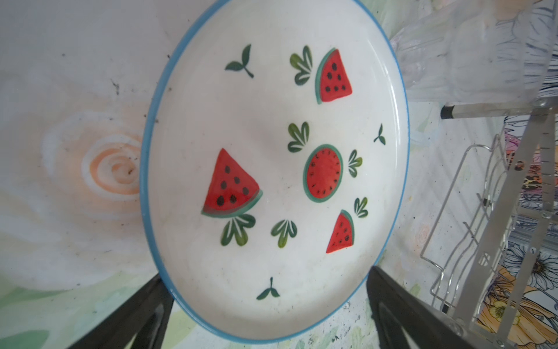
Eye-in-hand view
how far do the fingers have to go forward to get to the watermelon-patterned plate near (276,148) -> Approx. 5.1 cm
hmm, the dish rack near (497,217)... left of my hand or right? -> Right
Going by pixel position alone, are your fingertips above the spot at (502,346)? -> Yes
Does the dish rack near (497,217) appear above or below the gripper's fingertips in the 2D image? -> Above
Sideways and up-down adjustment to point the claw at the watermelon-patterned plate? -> Right by 0.4 cm / up by 4.4 cm
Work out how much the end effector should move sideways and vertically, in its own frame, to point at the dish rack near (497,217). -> Right by 22.1 cm / down by 3.8 cm
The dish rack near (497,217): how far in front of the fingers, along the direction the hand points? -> Approx. 8.6 cm
